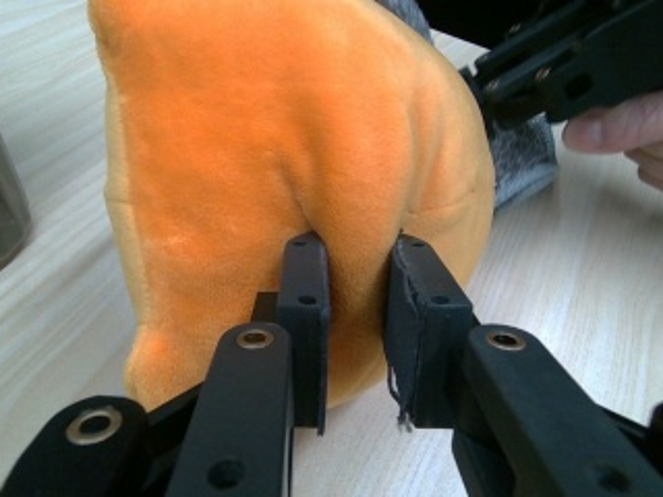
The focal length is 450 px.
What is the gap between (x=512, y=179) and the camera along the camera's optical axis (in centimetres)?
19.7

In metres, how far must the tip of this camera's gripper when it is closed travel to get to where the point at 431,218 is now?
0.03

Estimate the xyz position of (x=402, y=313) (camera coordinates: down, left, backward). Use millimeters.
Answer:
(13, -14, -87)

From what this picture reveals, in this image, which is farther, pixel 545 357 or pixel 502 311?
pixel 502 311

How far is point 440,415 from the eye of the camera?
8.3 cm

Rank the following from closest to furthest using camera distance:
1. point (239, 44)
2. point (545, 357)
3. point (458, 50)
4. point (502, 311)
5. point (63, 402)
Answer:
point (545, 357)
point (239, 44)
point (63, 402)
point (502, 311)
point (458, 50)

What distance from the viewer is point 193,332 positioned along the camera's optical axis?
0.356 feet

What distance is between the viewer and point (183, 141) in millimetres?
97

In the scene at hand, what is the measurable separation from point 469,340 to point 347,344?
4.2 centimetres

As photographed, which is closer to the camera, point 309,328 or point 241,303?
point 309,328

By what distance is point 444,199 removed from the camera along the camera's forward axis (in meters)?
0.12

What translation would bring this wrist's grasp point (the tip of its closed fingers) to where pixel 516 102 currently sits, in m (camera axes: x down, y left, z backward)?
(-0.063, -0.064, -0.059)

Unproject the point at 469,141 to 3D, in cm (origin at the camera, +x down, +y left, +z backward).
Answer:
(-3.1, -3.9, -13.0)

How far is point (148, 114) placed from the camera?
0.10m

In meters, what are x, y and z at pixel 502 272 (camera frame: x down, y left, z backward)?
(0.011, -0.080, -0.213)

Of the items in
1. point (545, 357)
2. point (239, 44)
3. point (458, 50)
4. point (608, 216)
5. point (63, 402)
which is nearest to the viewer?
point (545, 357)

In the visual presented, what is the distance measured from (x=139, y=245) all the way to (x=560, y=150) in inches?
10.25

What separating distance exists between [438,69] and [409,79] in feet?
0.04

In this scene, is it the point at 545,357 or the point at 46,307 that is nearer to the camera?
the point at 545,357

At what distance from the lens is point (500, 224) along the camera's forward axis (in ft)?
0.76

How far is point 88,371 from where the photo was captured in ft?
0.53

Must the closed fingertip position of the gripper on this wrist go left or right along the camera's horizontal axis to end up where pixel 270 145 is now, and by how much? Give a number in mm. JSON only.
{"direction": "left", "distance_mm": 19}

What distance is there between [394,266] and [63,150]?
0.21 m

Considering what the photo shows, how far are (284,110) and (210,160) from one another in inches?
0.77

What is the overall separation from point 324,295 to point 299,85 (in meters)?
0.05

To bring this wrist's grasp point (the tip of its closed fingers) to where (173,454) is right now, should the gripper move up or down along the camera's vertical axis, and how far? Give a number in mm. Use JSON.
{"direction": "down", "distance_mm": 22}

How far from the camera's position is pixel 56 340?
16.6cm
